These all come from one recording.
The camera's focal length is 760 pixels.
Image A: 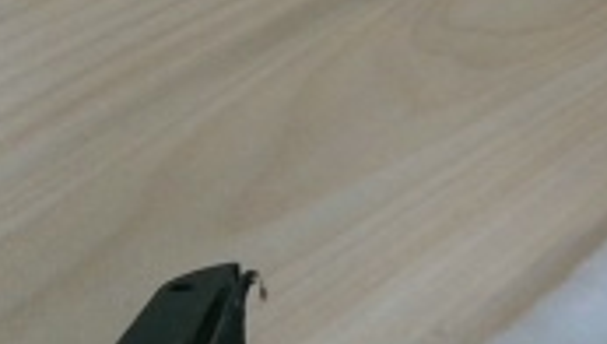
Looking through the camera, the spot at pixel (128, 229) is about 16.7 cm away.
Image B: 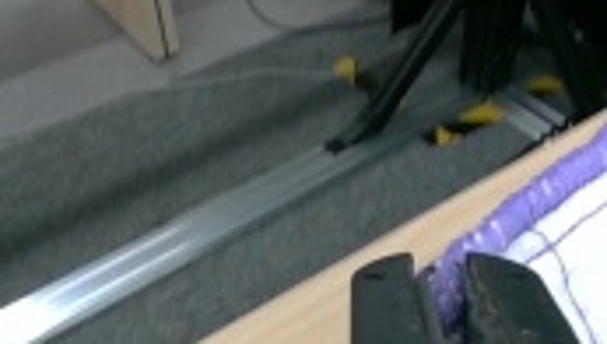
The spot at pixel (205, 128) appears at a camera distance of 147.4 cm.
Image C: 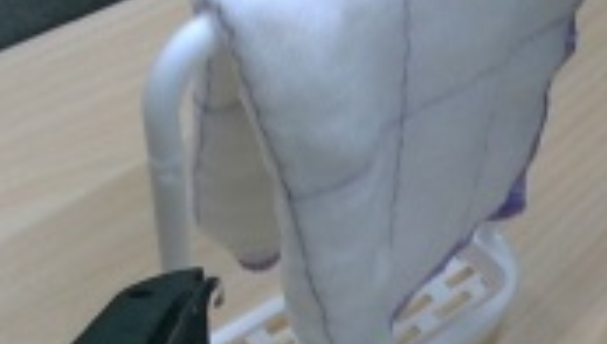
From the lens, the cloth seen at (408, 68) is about 18.0 cm away.
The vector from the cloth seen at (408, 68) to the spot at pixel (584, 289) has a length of 22.1 cm.
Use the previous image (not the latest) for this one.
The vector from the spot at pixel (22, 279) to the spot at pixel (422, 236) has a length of 96.2 cm.
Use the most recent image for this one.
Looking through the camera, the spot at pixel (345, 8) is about 16.0 cm away.
